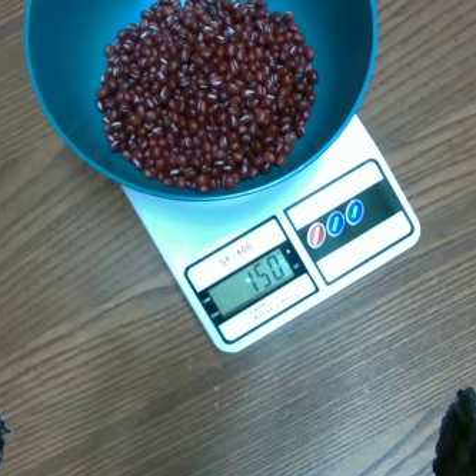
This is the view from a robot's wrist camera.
1. fingertips to the white scale located at (x=269, y=249), forward component along the approach axis only (cm)? No need to be exact. Return JSON.
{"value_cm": 19}
2. is the white scale located at (x=269, y=249) left of the jaws
Return JSON.
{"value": false}
3. What lateral correction lines the TCP up with the blue bowl located at (x=72, y=26) (cm)? No need to be exact. Return JSON. Use signs: + is right.
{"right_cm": -8}
4. How far must I push the gripper forward so the fingertips line up with the blue bowl located at (x=72, y=26) (cm)? No need to be exact. Return JSON.
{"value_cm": 21}
